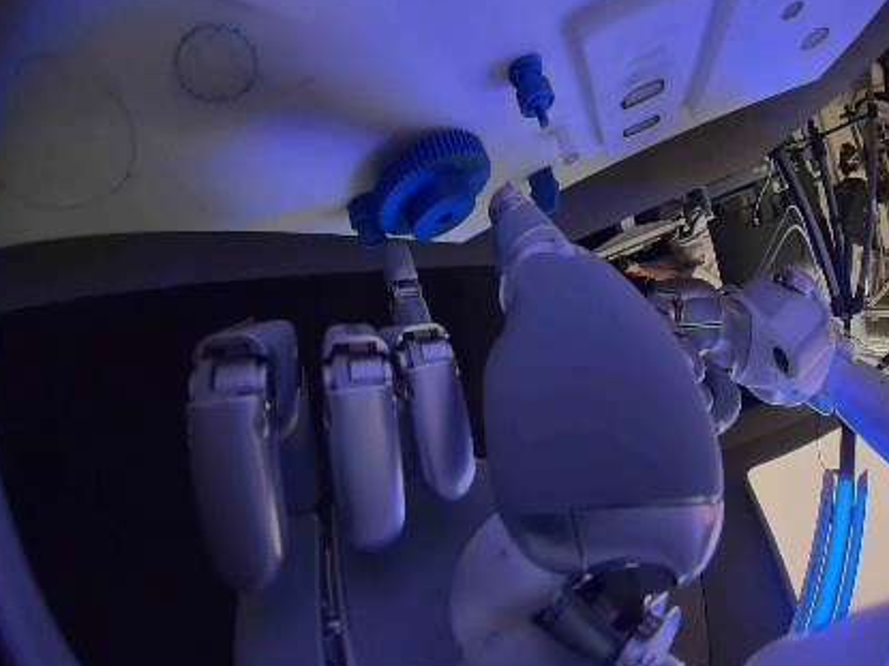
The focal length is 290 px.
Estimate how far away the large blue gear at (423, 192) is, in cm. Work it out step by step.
Actual size ≈ 5.6 cm
Edge pixels: (380, 221), (485, 151)
Size in the image = √((485 − 380)² + (221 − 151)²) = 126 px
Depth = focal length × actual size / size in the image = 290 × 5.6 / 126 = 12.9 cm
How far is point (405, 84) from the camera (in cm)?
8.6
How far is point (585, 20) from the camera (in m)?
0.08
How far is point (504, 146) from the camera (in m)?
0.15
